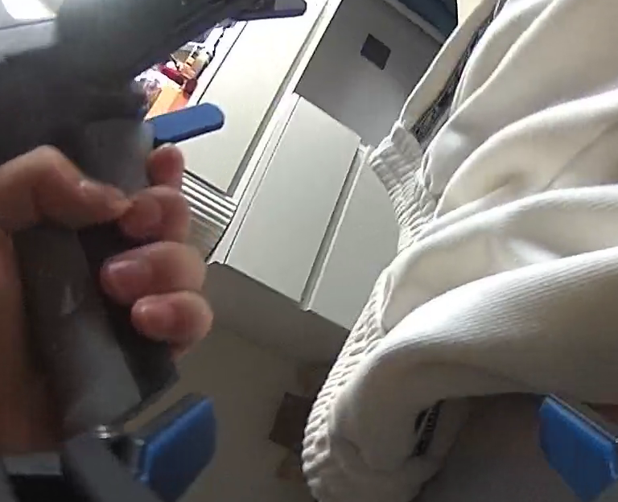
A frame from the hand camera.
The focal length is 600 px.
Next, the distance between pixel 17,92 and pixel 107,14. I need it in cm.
4.4 cm
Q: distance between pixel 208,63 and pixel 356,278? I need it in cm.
53.0 cm
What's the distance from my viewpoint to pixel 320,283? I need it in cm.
107.4 cm
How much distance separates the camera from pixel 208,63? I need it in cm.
117.5 cm
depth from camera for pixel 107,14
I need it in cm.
20.1 cm
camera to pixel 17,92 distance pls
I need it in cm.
18.6 cm
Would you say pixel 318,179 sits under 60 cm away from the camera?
no
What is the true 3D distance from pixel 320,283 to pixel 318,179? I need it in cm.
19.2 cm
